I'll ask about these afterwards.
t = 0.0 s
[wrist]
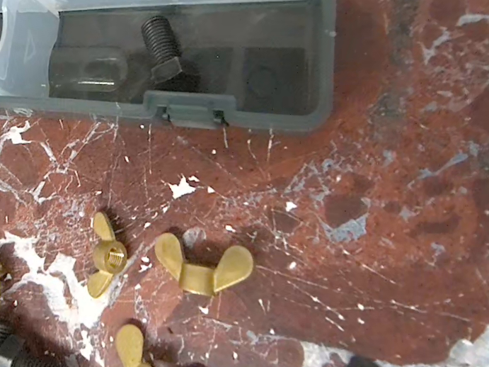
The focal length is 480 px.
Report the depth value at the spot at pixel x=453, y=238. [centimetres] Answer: Roughly 23.9 centimeters.
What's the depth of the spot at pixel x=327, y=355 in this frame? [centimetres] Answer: Roughly 24.0 centimeters.
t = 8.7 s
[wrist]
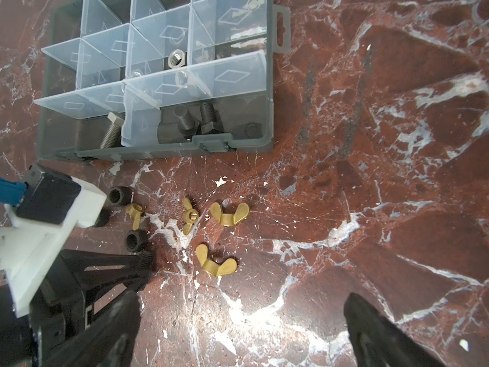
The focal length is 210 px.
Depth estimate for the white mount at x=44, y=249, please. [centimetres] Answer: Roughly 13.3 centimeters.
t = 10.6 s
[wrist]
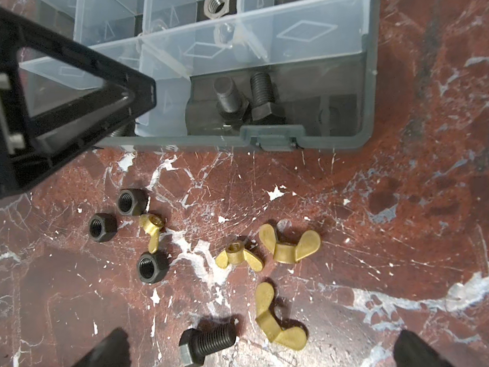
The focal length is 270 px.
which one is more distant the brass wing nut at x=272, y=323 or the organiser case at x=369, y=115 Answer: The brass wing nut.
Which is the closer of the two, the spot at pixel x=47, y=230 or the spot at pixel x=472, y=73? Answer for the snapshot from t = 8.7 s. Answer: The spot at pixel x=47, y=230.
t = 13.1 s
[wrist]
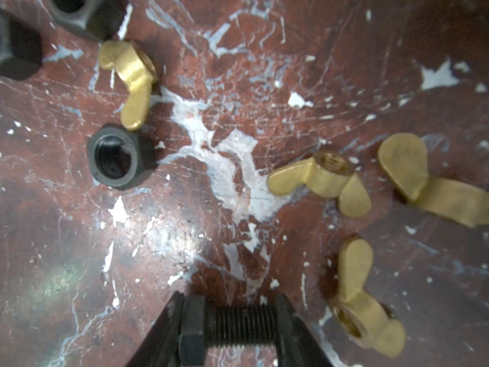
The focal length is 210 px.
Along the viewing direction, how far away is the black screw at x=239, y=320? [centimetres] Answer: Roughly 9.0 centimeters.
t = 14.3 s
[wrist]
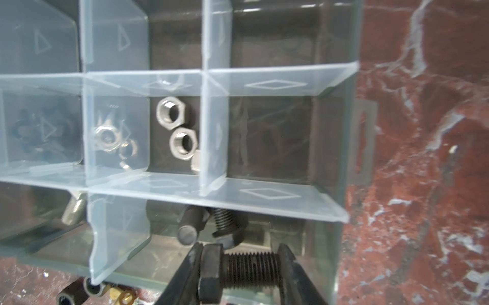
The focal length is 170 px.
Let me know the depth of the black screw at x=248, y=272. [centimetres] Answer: Roughly 8.5 centimeters.
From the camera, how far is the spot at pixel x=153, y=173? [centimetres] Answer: Roughly 15.6 centimeters.
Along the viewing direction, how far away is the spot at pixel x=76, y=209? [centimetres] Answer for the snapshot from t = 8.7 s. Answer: Roughly 14.4 centimeters.
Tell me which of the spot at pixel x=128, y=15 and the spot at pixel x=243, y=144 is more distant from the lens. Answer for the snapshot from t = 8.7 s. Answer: The spot at pixel x=128, y=15.
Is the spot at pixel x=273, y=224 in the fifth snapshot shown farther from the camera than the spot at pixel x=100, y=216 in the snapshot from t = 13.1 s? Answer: Yes.
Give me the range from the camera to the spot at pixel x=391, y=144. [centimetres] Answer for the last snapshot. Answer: Roughly 12.8 centimeters.
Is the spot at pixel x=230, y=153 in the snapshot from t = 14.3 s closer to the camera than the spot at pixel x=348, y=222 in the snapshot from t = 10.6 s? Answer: Yes.
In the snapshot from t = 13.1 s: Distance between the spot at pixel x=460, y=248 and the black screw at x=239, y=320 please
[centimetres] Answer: Roughly 9.4 centimeters.
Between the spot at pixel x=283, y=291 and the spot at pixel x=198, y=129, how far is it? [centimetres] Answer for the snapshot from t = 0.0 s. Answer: Roughly 8.1 centimeters.
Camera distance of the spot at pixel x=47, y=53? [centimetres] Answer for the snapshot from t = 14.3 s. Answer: Roughly 14.0 centimeters.
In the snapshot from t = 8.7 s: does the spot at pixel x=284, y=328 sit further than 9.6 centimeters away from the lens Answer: Yes.
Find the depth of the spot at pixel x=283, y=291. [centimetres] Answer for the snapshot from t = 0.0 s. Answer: Roughly 24.3 centimeters.
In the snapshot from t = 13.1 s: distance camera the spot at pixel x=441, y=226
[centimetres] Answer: Roughly 9.0 centimeters.
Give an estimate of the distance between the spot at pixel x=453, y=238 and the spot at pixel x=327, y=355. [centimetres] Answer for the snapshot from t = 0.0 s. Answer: Roughly 7.0 centimeters.
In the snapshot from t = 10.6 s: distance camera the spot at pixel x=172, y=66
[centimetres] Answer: Roughly 21.6 centimeters.
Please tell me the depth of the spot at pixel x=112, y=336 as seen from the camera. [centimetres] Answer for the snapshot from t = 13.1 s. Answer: Roughly 10.7 centimeters.
